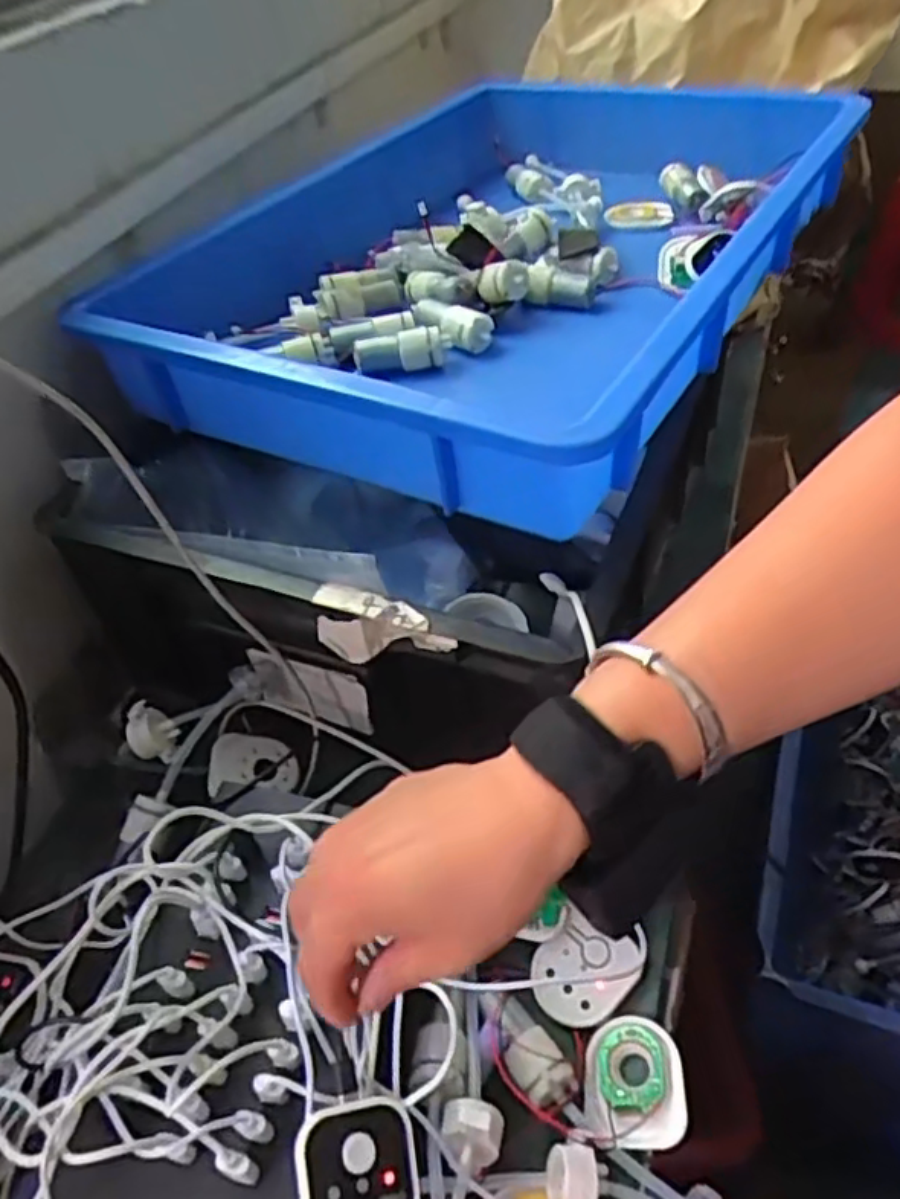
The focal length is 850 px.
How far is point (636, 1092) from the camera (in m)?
0.42
